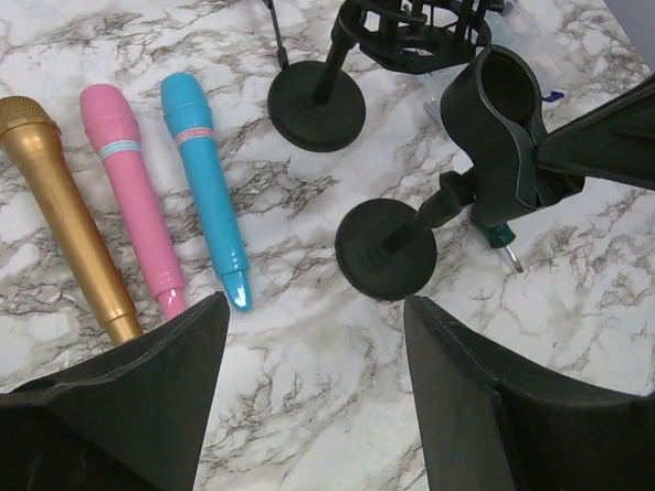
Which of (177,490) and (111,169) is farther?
(111,169)

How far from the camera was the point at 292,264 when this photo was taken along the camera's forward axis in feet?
1.410

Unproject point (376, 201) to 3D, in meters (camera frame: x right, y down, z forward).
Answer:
(0.051, -0.047, 0.458)

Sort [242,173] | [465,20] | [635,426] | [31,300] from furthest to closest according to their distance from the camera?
1. [242,173]
2. [31,300]
3. [465,20]
4. [635,426]

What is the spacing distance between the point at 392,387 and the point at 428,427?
316mm

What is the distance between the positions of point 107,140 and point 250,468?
1.021 ft

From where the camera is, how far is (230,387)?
0.384m

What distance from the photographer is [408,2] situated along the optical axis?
26.0cm

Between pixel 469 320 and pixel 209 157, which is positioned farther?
pixel 469 320

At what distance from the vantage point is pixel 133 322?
363 millimetres

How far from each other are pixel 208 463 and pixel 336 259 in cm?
21.8

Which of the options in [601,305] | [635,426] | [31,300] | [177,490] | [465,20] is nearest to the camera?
[635,426]

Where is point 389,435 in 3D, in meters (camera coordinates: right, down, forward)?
(0.059, 0.180, 0.404)

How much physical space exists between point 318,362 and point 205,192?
19.0 centimetres

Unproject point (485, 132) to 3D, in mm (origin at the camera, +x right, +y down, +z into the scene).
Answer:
(87, -62, 236)

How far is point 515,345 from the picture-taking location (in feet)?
1.513

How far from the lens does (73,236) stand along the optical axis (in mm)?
361

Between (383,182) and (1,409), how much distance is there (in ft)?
1.476

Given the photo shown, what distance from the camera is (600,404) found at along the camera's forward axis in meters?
0.042

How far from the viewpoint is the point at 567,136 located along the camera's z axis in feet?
0.721

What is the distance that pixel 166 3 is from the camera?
48.3 cm

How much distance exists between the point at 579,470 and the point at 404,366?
1.276 feet
